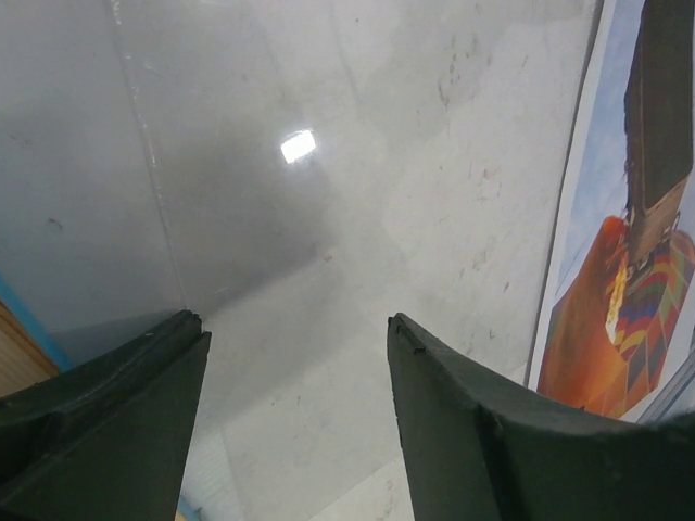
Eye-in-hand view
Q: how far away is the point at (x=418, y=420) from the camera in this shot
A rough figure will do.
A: The camera is 10 cm from the point at (x=418, y=420).
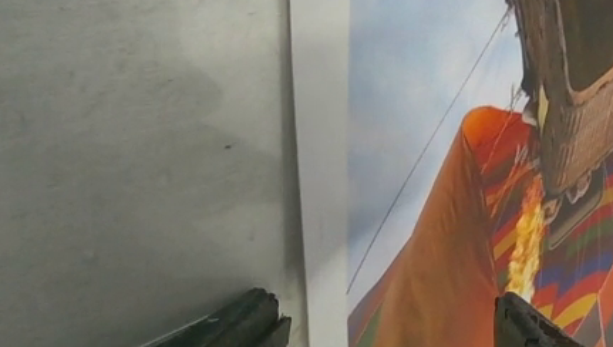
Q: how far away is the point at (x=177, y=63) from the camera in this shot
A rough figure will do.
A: The camera is 12 cm from the point at (x=177, y=63).
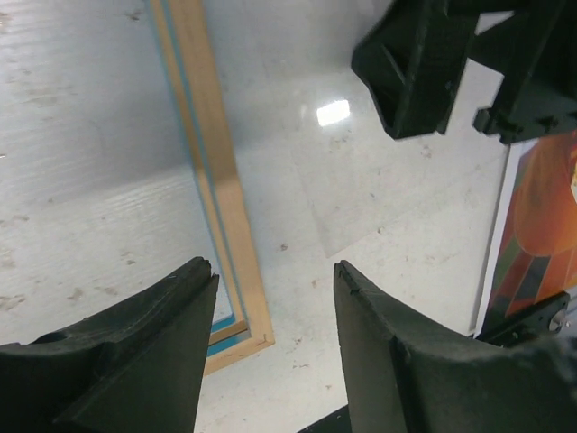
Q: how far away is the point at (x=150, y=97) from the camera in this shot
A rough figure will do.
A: The camera is 19 cm from the point at (x=150, y=97).
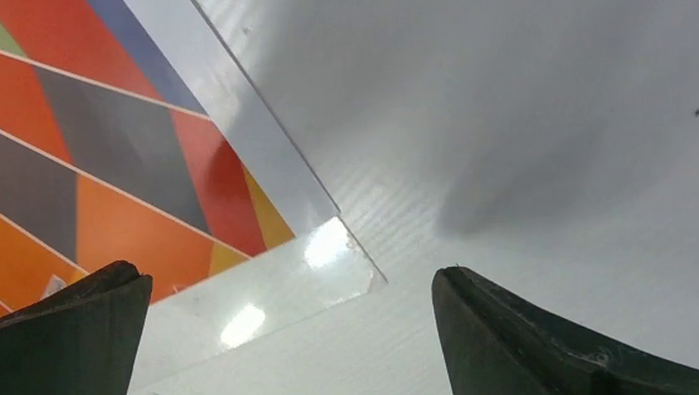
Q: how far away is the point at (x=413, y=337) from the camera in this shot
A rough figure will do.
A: The camera is 19 cm from the point at (x=413, y=337).
